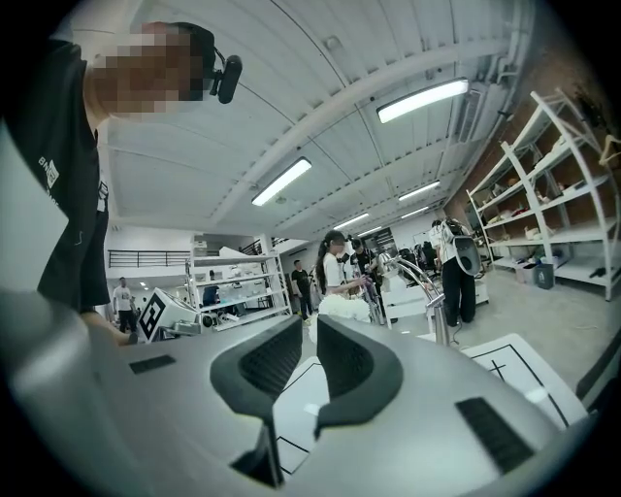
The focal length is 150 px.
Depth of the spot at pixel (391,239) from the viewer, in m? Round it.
4.53 m or so.
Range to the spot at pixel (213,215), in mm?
2762 mm, roughly.
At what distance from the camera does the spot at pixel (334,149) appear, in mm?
Somewhere near 2043 mm.
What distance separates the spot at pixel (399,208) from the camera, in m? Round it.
The depth is 4.32 m.
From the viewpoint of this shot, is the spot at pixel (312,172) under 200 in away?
yes
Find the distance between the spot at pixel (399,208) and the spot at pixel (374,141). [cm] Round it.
Best guess: 304 cm.
